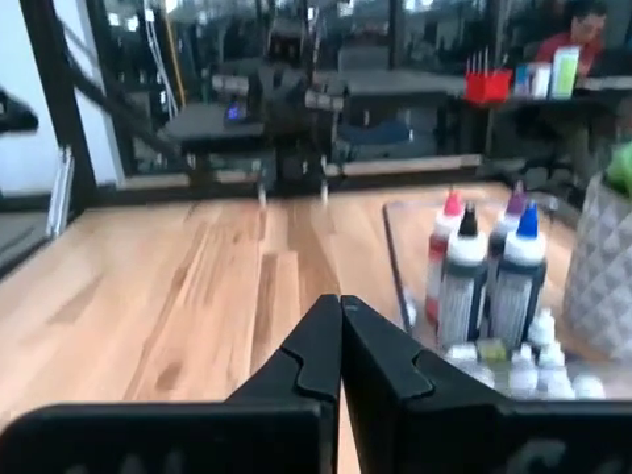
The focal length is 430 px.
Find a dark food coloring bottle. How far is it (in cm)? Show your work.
Location: (462, 270)
Opposite edges: (456, 343), (472, 205)
Size in the image = √((472 - 456)² + (343 - 205)²) = 139 px
True size ≈ 11.1 cm
Distance = focal length × true size / size in the image = 430 × 11.1 / 139 = 34.3 cm
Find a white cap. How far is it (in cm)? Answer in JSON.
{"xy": [541, 328], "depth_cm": 32.4}
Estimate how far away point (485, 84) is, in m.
2.482
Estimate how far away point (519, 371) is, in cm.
29.4
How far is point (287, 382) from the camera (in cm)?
6.3
